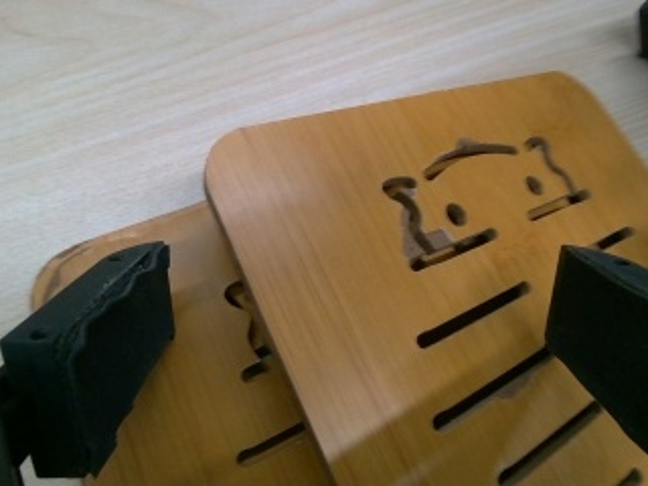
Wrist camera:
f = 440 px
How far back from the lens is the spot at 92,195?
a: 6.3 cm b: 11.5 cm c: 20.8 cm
b: 11.5 cm
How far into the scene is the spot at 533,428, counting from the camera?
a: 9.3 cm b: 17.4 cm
a: 9.3 cm
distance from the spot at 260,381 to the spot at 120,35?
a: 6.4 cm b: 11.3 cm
b: 11.3 cm
